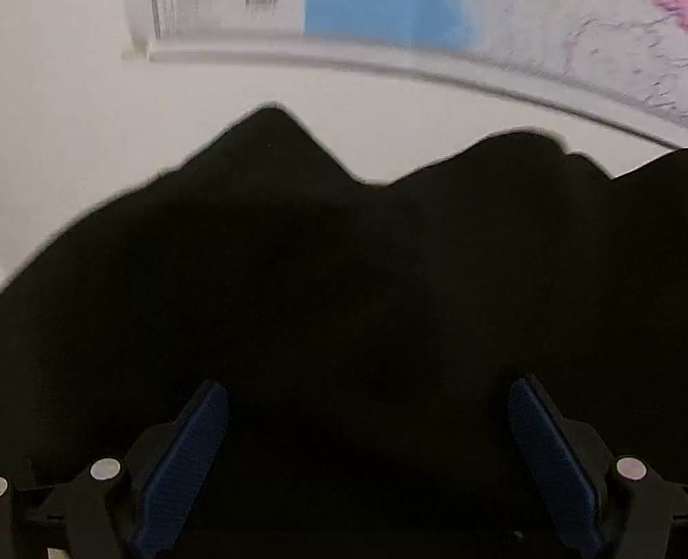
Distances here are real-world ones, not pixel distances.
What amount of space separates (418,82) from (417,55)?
0.060 ft

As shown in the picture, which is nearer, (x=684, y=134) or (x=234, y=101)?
(x=684, y=134)

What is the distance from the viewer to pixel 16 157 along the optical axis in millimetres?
504

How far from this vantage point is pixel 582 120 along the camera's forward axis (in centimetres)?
22.3

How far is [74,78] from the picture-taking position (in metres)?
0.365

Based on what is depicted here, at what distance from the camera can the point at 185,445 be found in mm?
84

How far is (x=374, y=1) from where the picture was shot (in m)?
0.230

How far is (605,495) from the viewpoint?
0.060m

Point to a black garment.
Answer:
[400,293]

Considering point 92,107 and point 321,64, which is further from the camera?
point 92,107

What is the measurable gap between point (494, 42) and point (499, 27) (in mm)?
11

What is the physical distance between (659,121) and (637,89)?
0.026 m

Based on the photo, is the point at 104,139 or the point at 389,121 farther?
the point at 104,139

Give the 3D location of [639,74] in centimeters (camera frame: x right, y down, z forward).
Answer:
(17.5, -12.3, 19.0)

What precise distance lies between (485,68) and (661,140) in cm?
12.4

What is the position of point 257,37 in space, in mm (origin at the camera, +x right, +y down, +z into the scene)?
(-66, -178, 276)

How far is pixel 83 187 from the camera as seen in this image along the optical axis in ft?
1.563

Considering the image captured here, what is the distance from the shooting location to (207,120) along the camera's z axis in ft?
1.109
